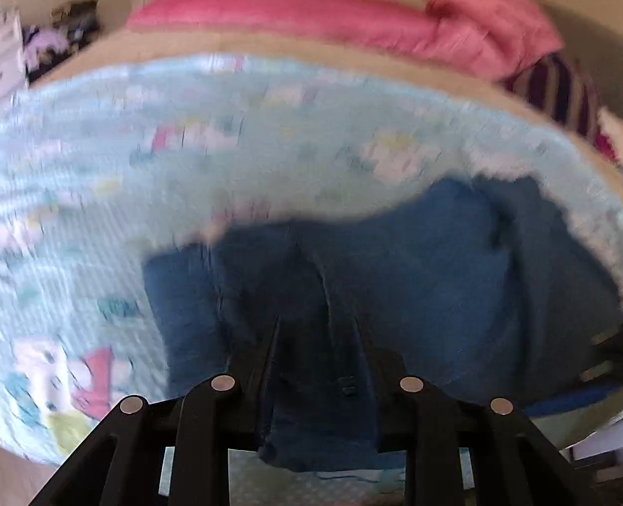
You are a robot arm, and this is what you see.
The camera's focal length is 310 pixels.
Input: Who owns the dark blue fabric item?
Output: Can't tell from the photo.
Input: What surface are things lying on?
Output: They are lying on a light blue sheet with a cartoon print, which seems to be spread over a bed.
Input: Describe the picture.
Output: Black gripper fingers are in front of a crumpled dark blue cloth item lying on a light blue cartoon-print sheet, with shiny pink fabric in the background.
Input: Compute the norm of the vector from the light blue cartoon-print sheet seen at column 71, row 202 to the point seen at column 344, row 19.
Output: Approximately 85.9 centimeters
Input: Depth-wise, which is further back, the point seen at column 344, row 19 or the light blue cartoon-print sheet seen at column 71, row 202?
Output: The point seen at column 344, row 19
